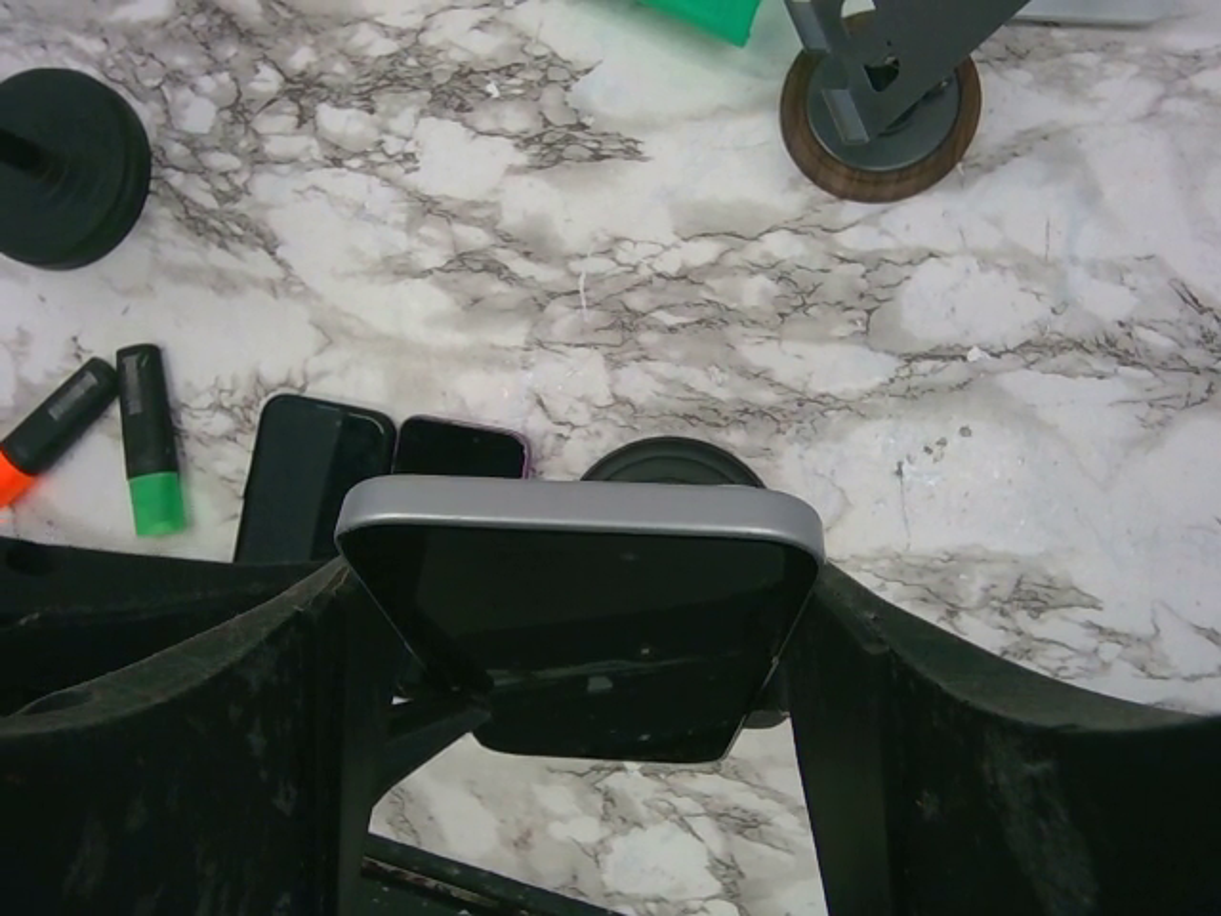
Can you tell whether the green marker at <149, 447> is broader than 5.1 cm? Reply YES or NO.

NO.

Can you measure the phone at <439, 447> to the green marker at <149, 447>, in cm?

16.4 cm.

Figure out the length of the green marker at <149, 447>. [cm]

10.5 cm.

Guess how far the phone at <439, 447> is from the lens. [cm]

38.1 cm.

